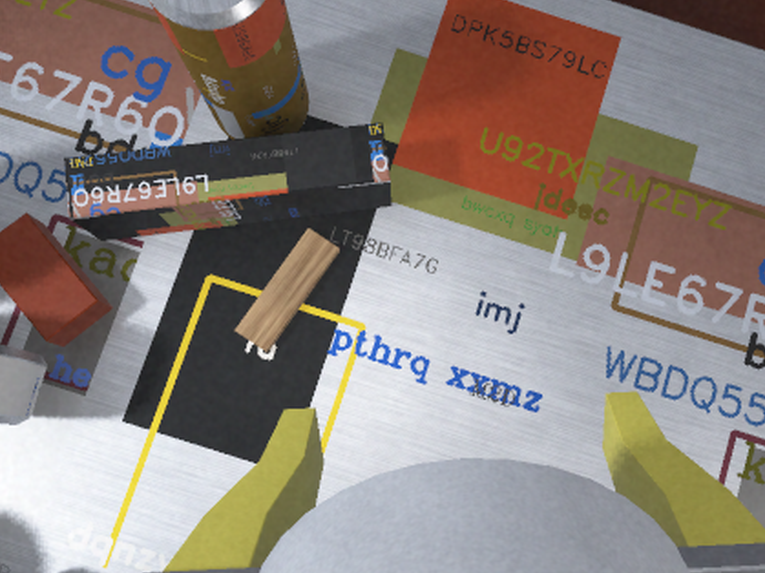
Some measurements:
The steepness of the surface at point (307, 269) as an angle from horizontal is 1°.
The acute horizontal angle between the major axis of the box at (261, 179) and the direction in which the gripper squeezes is 5°.
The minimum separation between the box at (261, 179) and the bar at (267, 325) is 0.3 inches.
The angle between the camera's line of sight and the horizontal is 78°.
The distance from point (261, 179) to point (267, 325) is 3.0 inches.
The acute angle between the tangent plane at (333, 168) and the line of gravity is 90°.
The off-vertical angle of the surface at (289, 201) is 1°.
